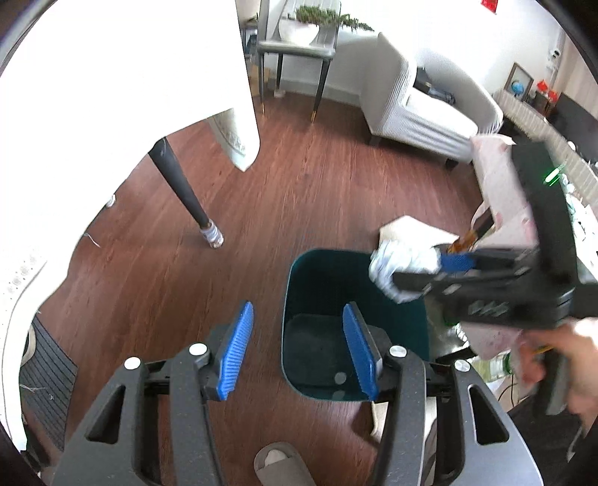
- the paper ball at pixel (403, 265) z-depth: 0.180 m.
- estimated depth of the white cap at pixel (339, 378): 0.485 m.
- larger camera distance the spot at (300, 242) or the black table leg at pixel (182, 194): The spot at (300, 242).
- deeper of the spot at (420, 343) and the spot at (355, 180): The spot at (355, 180).
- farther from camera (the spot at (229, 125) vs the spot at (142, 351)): The spot at (142, 351).
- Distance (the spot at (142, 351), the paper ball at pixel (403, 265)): 0.621 m.
